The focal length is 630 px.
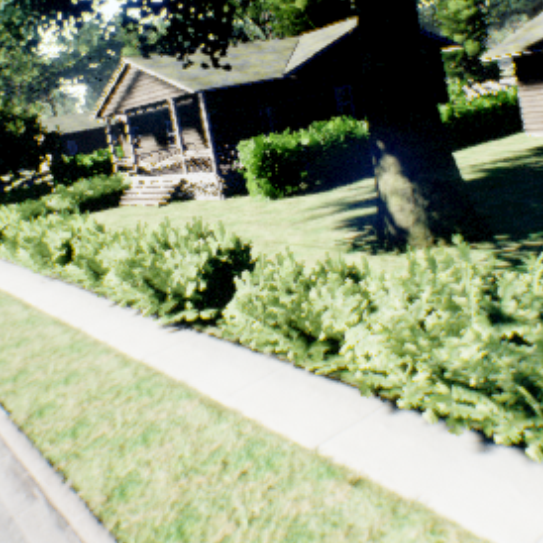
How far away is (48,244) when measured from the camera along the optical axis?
17170mm

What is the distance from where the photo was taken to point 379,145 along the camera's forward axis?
13050 mm

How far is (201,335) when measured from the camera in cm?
1049

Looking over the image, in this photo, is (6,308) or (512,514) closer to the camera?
(512,514)

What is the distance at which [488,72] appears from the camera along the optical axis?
66922mm

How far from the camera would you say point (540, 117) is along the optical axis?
84.0ft

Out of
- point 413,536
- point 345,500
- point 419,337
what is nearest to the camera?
point 413,536

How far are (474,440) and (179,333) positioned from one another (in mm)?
5551

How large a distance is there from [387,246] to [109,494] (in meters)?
8.55

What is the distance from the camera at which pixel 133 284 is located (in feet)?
40.1

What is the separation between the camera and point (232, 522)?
5948mm

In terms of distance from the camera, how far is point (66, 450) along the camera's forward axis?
303 inches

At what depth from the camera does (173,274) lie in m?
11.5

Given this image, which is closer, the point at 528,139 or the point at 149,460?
the point at 149,460

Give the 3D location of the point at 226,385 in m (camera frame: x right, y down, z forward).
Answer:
(-0.58, 1.35, 8.56)

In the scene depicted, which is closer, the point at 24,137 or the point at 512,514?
the point at 512,514

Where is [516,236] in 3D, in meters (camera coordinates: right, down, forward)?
(4.80, -0.79, 12.79)

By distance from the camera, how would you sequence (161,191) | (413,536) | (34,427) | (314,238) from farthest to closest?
(161,191) > (314,238) > (34,427) > (413,536)

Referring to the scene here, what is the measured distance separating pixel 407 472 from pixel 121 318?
733 centimetres

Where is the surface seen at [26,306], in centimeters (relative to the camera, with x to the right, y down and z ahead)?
(-546, 65, 1443)

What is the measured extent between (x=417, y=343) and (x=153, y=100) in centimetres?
2328

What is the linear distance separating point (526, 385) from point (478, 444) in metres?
0.75

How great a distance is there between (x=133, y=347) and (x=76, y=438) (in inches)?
107
